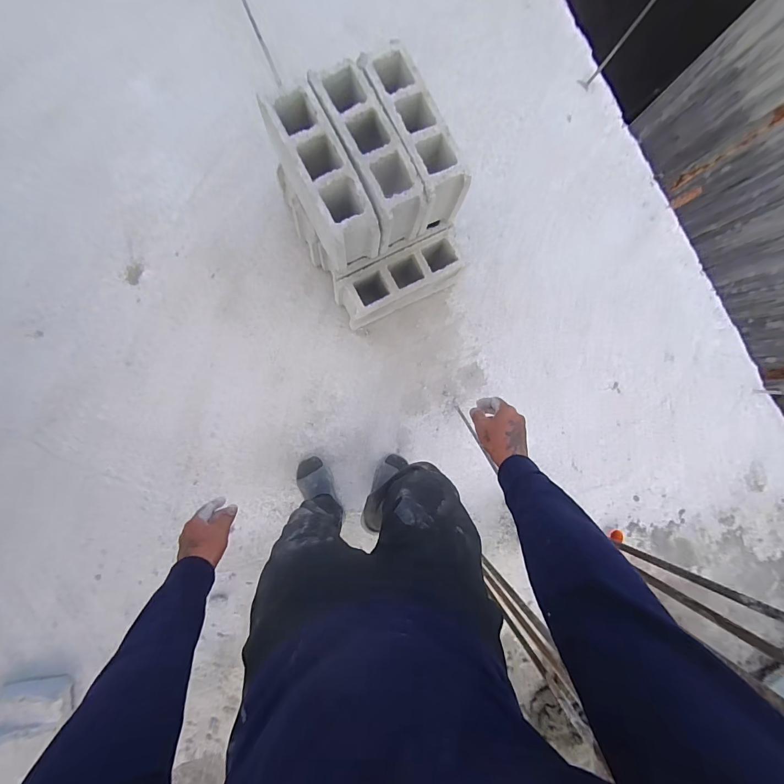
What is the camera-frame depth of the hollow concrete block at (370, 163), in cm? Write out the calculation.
Edges: (337, 66), (410, 239)
Real size across the view ≈ 47.1 cm
Apparent size = √((410 - 337)² + (239 - 66)²) = 188 px
Focal length ≈ 370 px
Depth = focal length · real size / apparent size = 370 · 47.1 / 188 = 92.7 cm
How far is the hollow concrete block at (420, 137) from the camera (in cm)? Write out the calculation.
Edges: (386, 46), (451, 222)
Real size across the view ≈ 49.1 cm
Apparent size = √((451 - 386)² + (222 - 46)²) = 188 px
Depth = focal length · real size / apparent size = 370 · 49.1 / 188 = 96.6 cm
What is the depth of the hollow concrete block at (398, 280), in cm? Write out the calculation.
Edges: (338, 304), (456, 249)
Real size across the view ≈ 40.4 cm
Apparent size = √((456 - 338)² + (304 - 249)²) = 130 px
Depth = focal length · real size / apparent size = 370 · 40.4 / 130 = 115.0 cm
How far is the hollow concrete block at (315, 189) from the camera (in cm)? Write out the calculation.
Edges: (281, 92), (362, 261)
Real size across the view ≈ 47.4 cm
Apparent size = √((362 - 281)² + (261 - 92)²) = 187 px
Depth = focal length · real size / apparent size = 370 · 47.4 / 187 = 93.8 cm
